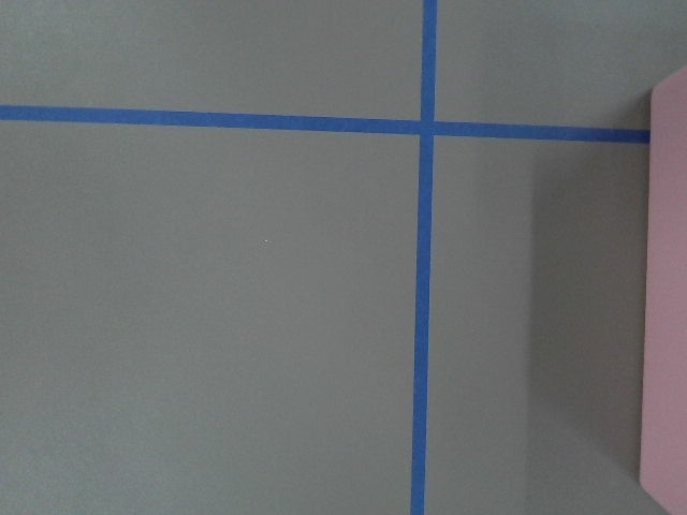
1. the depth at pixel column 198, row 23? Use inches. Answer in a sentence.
The camera depth at pixel column 198, row 23 is 13.6 inches.
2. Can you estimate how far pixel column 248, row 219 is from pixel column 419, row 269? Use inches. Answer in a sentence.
Measured point to point, pixel column 419, row 269 and pixel column 248, row 219 are 5.0 inches apart.
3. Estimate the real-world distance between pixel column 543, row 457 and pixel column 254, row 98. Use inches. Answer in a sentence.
As the crow flies, pixel column 543, row 457 to pixel column 254, row 98 is 13.1 inches.
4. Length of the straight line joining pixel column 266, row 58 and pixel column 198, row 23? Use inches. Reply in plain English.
Straight-line distance, pixel column 266, row 58 to pixel column 198, row 23: 2.1 inches.
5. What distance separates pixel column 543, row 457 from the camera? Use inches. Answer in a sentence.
Looking through the camera, pixel column 543, row 457 is about 14.4 inches away.
